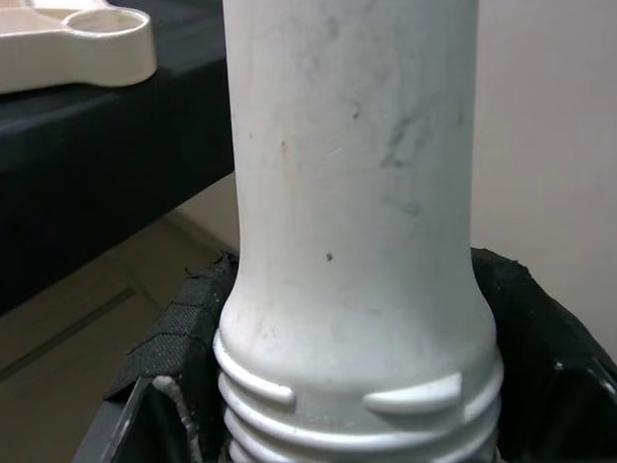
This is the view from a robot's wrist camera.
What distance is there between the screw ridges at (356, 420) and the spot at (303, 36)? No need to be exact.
53mm

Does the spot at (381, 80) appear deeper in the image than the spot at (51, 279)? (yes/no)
no

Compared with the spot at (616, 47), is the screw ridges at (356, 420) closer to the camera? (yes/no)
yes

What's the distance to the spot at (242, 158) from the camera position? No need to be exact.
63mm

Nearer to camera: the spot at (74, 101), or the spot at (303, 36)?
the spot at (303, 36)

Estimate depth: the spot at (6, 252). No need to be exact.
256mm

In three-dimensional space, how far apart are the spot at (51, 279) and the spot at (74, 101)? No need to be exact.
122mm

